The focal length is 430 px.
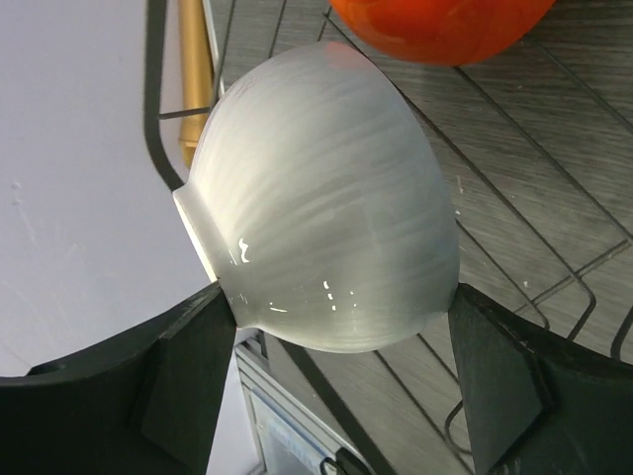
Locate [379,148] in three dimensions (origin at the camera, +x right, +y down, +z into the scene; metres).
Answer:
(0.017, -0.024, 0.113)

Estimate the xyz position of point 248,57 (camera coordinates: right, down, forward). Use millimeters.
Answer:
(-52, -141, 340)

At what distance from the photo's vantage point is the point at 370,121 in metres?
0.116

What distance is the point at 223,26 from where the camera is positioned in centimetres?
35.0

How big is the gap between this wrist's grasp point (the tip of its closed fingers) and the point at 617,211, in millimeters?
136

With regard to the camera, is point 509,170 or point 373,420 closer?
point 509,170

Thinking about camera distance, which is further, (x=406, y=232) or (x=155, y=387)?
(x=406, y=232)

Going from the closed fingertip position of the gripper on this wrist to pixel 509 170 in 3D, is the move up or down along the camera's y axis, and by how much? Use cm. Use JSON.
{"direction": "up", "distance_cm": 5.3}

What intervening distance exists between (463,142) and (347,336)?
14.7 centimetres

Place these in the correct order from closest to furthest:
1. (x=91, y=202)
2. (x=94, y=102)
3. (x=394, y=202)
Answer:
1. (x=394, y=202)
2. (x=94, y=102)
3. (x=91, y=202)

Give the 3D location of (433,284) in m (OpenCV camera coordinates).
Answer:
(0.034, 0.014, 0.122)

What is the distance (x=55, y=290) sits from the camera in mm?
431

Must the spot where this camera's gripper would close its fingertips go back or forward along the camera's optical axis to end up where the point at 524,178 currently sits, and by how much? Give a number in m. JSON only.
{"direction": "forward", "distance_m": 0.060}

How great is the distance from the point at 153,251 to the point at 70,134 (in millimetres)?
148

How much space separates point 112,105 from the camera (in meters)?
0.407

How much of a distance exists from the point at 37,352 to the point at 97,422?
45.1cm

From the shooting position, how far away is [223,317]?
13.3 cm

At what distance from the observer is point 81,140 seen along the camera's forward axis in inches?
15.79

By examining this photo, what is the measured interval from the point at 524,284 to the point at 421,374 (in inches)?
5.30

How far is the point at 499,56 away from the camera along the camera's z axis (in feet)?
0.642

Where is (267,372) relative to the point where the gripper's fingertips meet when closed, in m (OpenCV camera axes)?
(-0.072, 0.162, 0.428)

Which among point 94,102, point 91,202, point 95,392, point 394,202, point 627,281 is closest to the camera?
point 95,392

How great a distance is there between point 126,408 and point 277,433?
0.608 meters

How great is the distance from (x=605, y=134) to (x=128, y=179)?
411mm

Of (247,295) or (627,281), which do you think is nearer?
(247,295)

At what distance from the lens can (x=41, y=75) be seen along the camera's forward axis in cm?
36.4

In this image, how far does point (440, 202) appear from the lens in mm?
118
